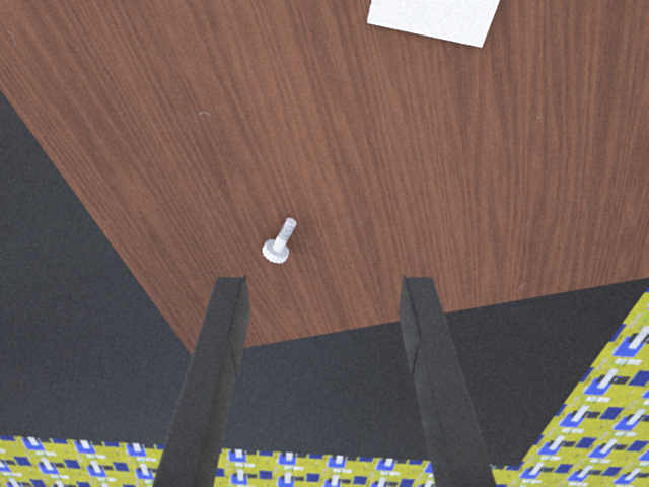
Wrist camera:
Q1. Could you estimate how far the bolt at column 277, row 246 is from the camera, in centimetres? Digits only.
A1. 31.7

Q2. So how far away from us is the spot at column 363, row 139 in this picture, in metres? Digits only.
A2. 0.280

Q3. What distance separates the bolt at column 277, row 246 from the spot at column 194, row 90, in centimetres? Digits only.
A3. 11.7

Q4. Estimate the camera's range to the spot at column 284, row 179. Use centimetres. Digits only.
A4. 29.8

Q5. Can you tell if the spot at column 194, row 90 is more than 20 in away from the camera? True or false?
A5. false

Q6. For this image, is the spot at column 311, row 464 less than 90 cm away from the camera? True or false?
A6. false

